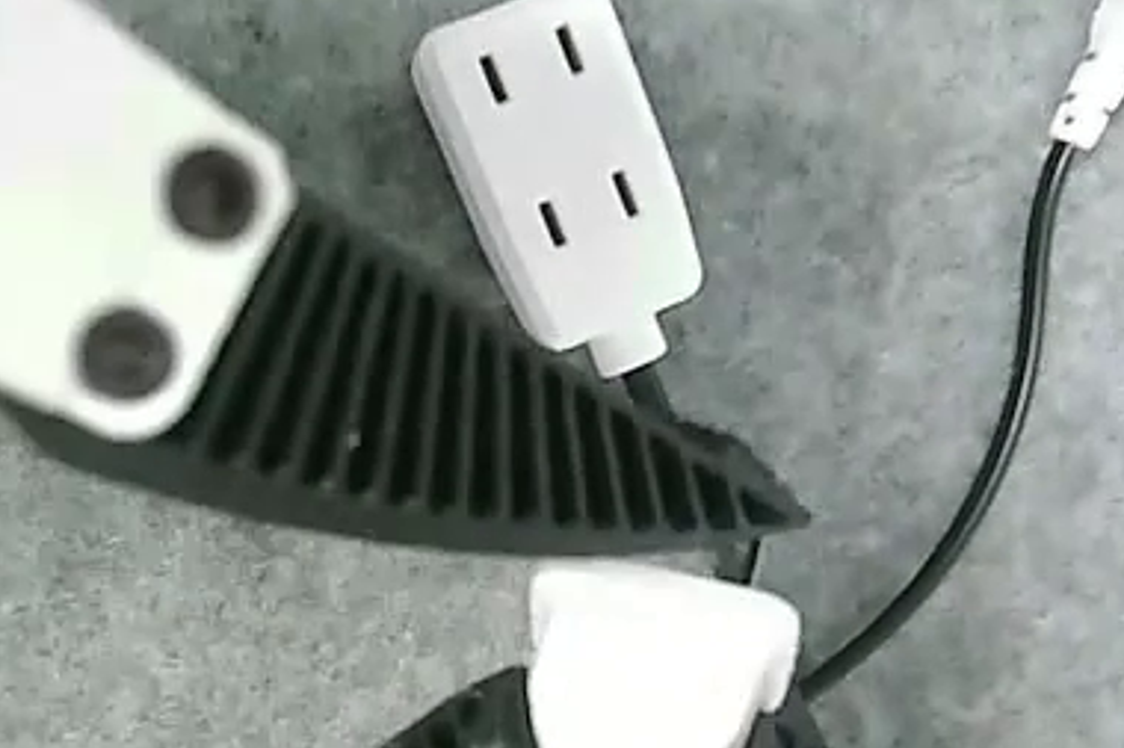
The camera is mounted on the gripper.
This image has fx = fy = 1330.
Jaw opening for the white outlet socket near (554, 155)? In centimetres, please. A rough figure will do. 3
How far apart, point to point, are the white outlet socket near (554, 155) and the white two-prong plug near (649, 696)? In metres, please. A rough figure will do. 0.11
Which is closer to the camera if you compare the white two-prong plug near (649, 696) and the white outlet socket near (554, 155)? white two-prong plug
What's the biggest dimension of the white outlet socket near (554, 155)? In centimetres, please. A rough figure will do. 6
